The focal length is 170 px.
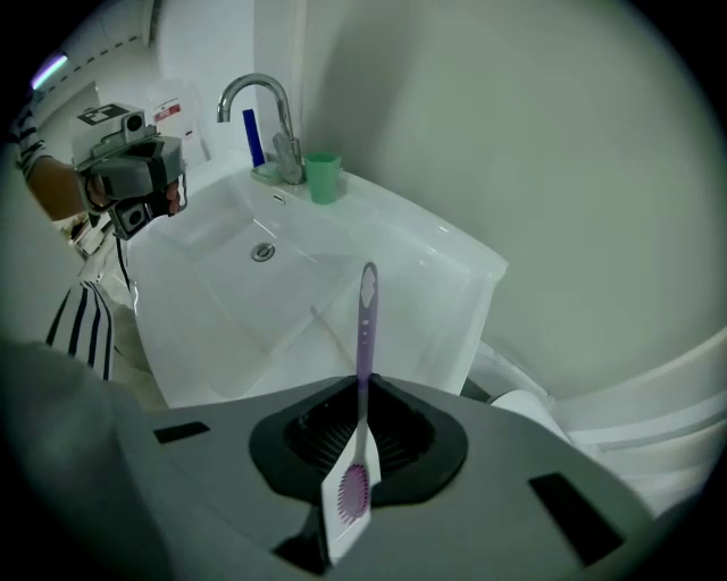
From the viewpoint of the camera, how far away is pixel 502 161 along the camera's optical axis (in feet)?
0.783

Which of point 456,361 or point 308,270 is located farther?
point 308,270

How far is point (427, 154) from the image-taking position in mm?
326

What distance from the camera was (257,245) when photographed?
1.424ft

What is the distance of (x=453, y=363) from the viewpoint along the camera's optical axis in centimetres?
20.2

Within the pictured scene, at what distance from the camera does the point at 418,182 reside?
1.268 ft

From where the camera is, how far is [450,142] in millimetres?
277

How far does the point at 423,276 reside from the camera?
0.978 feet

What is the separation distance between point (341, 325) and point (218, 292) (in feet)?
1.145

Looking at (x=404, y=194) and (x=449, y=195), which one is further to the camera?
(x=404, y=194)

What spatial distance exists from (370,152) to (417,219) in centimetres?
27.2

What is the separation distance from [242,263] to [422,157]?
530 mm

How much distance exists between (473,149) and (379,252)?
303 millimetres

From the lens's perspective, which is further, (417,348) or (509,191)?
(509,191)

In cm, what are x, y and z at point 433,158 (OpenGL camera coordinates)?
(16.0, 31.0, -32.4)

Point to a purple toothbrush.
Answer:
(366, 323)

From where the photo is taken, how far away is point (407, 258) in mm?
315

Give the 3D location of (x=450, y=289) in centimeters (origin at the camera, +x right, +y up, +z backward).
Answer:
(15.3, 0.3, -28.6)
